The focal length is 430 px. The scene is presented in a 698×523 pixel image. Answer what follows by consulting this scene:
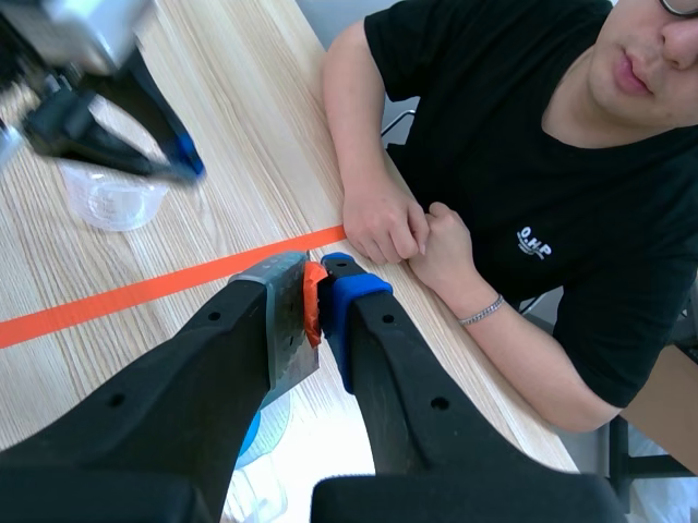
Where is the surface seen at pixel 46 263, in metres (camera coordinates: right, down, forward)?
(-0.259, 0.003, 0.354)

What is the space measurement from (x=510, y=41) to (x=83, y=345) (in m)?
0.570

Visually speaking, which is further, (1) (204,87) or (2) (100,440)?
(1) (204,87)

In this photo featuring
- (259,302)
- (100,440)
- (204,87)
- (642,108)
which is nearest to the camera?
(100,440)

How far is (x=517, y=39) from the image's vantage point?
52.5 cm

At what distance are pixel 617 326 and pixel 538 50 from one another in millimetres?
351

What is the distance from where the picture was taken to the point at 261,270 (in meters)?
0.112

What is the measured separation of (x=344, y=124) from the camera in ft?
1.872

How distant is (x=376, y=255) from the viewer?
1.712ft

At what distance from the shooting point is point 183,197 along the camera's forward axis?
1.461ft

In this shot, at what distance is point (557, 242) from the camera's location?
0.559m

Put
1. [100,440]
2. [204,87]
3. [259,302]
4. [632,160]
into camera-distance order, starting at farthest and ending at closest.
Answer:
1. [204,87]
2. [632,160]
3. [259,302]
4. [100,440]

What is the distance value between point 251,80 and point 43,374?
0.425 m

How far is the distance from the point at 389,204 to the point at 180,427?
0.451m

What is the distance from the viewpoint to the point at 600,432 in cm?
175.7

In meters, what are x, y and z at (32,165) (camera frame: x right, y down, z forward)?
(-0.293, -0.086, 0.382)

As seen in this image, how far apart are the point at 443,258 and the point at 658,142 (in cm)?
27.2

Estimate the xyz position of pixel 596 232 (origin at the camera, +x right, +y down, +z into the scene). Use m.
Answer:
(0.300, -0.033, 0.527)

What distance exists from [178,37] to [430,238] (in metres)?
0.410

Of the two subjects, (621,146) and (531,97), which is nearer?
(621,146)

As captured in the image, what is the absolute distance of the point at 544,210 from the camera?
554mm

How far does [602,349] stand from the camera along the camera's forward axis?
0.524 m

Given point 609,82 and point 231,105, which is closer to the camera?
point 609,82
